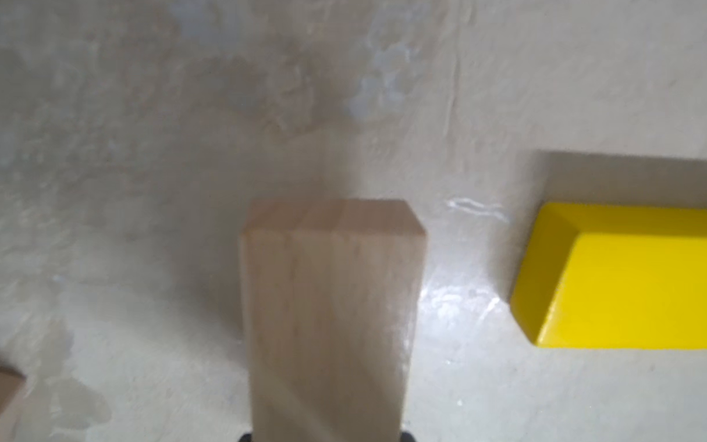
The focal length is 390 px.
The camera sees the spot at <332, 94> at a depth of 77 mm.
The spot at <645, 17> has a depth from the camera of 77 mm.
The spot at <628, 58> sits 80 mm from the camera.
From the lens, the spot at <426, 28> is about 73 mm away.
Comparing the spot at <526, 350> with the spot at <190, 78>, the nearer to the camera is the spot at <190, 78>.
